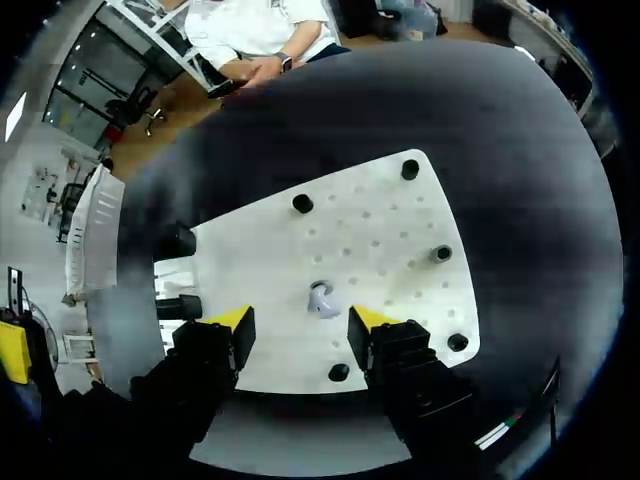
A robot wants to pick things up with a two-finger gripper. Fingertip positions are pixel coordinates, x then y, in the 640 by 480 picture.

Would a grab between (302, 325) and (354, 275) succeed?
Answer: Yes

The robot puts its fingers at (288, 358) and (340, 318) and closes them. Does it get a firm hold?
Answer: No

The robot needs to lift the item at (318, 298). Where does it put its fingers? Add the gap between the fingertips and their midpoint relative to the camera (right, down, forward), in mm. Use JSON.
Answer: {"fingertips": [[319, 325], [342, 275]], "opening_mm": 36, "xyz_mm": [14, 42, 128]}

